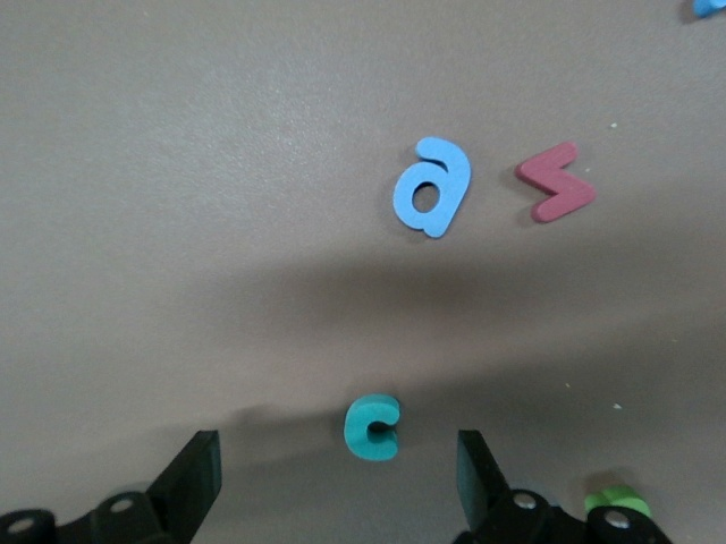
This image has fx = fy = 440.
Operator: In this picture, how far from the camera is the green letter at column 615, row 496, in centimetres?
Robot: 18 centimetres.
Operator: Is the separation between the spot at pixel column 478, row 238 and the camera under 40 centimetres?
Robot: Yep.
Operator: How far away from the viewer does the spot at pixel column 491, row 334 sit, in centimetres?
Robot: 18 centimetres.
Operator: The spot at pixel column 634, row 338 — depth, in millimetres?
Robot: 178 millimetres.
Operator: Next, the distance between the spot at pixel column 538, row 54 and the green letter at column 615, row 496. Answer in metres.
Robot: 0.18 metres.
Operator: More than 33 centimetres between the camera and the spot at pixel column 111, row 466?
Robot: Nope.
